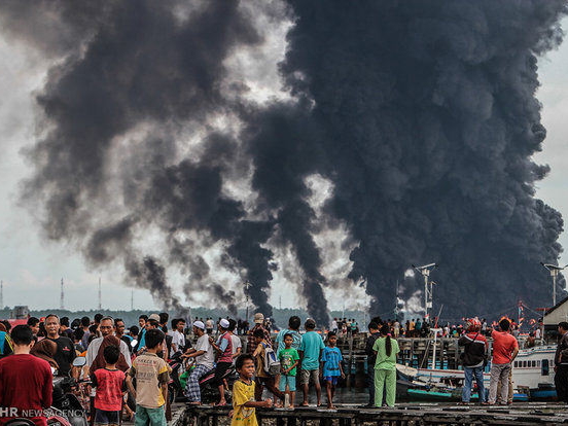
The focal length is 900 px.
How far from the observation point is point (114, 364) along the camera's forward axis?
15556 mm

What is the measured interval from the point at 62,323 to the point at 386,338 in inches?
343

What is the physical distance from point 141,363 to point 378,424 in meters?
9.87

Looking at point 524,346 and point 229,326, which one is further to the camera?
point 524,346

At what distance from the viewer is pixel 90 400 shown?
17146mm

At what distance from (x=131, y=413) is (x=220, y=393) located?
5258 mm

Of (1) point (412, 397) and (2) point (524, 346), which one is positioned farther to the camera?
(2) point (524, 346)

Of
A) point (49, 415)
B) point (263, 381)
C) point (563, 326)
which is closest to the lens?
point (49, 415)

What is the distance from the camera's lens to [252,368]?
44.6 feet

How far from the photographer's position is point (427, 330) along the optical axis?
64.4 m

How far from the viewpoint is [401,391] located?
49370 millimetres

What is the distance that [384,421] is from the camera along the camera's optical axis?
2113cm

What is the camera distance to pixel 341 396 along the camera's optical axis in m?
54.0

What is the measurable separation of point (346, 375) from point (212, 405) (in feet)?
142

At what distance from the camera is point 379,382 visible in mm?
22580

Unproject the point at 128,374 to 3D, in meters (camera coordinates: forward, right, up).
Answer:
(13.91, -2.40, -2.48)

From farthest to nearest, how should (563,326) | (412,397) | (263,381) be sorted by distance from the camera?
(412,397)
(563,326)
(263,381)

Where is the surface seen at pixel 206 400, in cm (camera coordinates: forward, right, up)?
(2195, -189, -457)

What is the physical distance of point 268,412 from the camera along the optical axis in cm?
2117

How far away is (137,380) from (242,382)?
161 centimetres

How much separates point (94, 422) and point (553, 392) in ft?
101

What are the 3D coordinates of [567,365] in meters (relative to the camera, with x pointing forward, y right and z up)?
(25.17, 7.92, -4.27)
